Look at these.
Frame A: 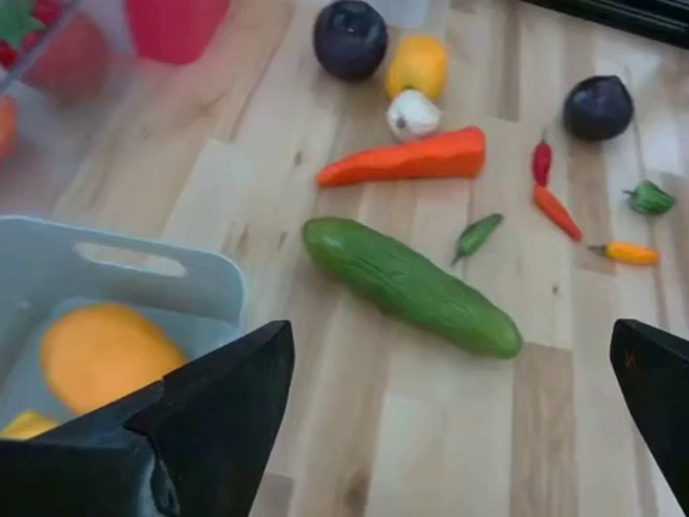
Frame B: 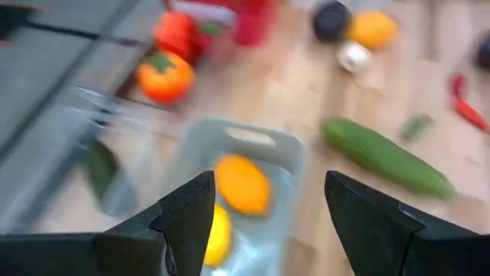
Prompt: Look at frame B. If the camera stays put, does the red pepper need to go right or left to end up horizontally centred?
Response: left

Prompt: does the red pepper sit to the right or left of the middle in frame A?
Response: right

